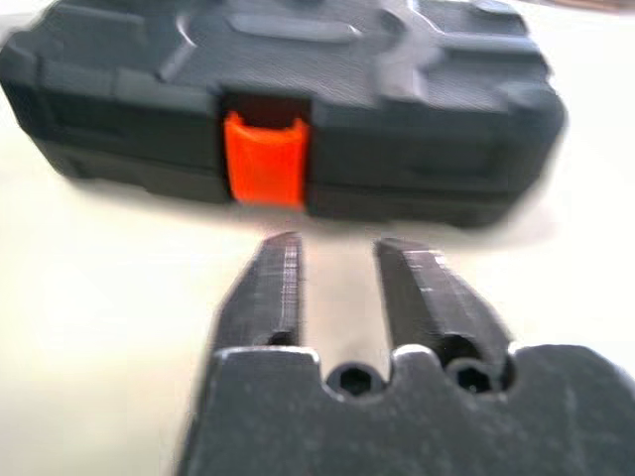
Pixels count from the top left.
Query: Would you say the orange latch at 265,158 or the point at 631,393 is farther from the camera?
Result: It's the orange latch at 265,158.
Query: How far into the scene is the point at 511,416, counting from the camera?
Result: It's roughly 50 millimetres from the lens.
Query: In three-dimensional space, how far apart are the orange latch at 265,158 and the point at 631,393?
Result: Looks like 111 millimetres.
